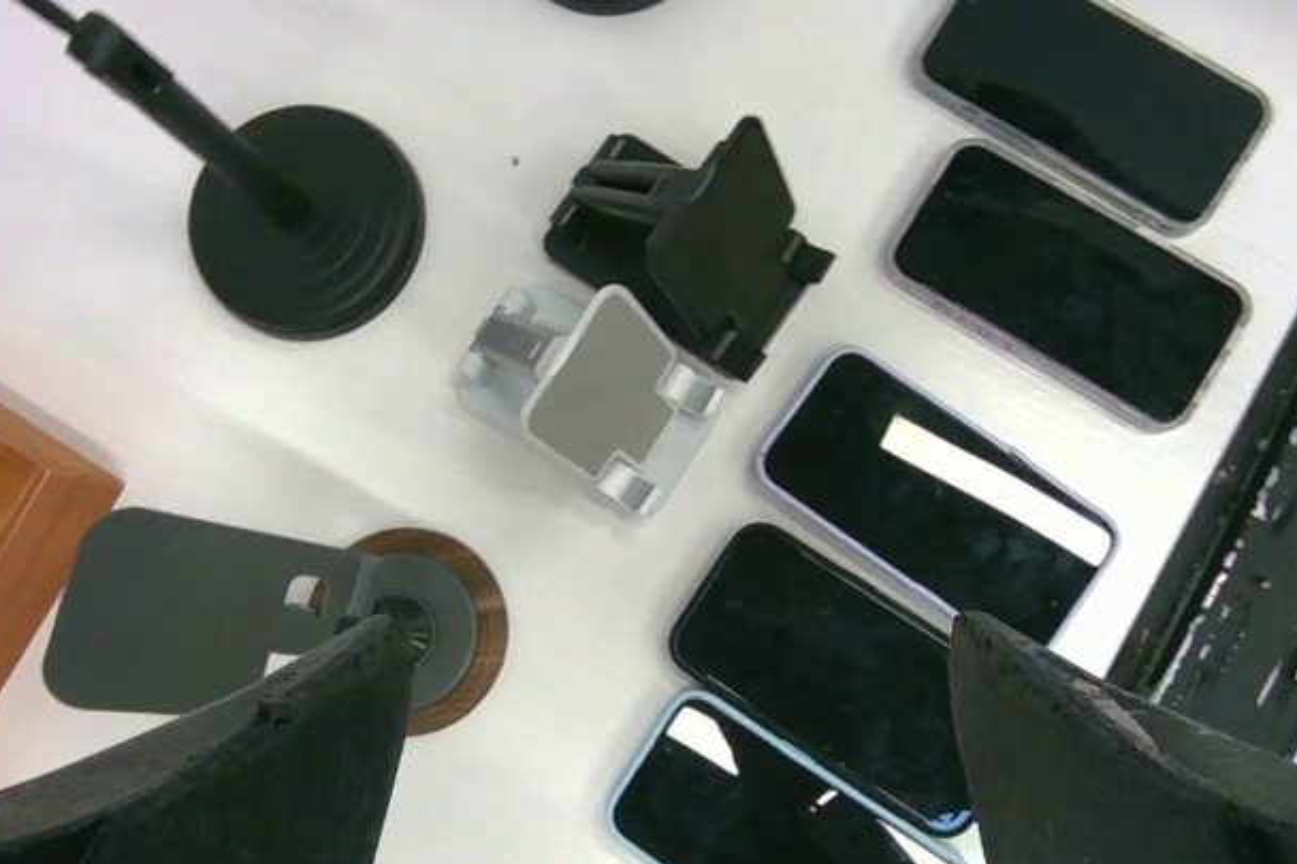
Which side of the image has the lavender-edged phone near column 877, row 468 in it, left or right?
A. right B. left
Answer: A. right
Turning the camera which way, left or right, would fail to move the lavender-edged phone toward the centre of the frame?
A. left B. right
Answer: A. left
